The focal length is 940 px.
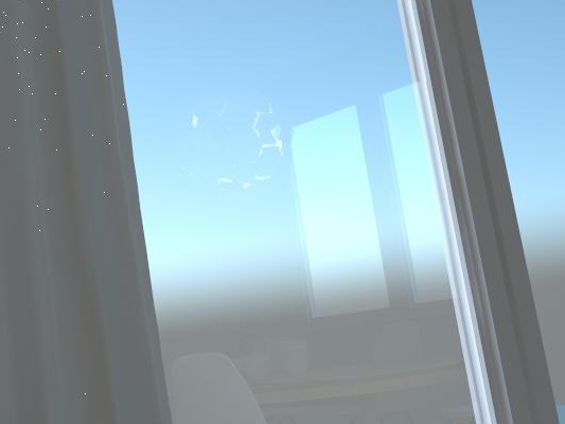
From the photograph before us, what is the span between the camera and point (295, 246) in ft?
5.61

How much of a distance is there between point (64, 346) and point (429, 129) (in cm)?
111

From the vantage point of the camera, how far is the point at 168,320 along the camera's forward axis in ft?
4.92

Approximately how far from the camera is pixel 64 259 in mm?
1173

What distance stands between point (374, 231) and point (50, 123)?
2.71ft

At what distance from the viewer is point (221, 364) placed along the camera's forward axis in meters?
1.55

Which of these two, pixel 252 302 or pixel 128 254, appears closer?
pixel 128 254

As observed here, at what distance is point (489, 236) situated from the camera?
2038 mm

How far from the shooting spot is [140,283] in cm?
133

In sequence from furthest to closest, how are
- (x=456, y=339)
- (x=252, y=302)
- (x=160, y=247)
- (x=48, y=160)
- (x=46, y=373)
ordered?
1. (x=456, y=339)
2. (x=252, y=302)
3. (x=160, y=247)
4. (x=48, y=160)
5. (x=46, y=373)

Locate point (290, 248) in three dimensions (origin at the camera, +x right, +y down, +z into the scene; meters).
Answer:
(0.01, 0.06, 1.70)

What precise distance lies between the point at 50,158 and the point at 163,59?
45 cm

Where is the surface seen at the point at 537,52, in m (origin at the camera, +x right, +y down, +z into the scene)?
(0.64, -0.40, 2.38)

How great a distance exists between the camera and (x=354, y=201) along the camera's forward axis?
1.83 meters

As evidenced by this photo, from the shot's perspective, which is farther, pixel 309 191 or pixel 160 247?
pixel 309 191

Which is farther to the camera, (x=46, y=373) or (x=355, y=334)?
(x=355, y=334)

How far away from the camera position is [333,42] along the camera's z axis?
1.88 m

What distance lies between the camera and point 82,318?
3.83ft

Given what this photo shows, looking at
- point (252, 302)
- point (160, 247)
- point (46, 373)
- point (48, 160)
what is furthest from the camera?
point (252, 302)

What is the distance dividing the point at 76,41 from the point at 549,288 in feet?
4.38

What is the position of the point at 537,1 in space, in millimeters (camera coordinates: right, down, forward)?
(658, -543, 2435)

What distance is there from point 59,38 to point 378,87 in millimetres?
882

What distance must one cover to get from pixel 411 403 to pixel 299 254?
37cm
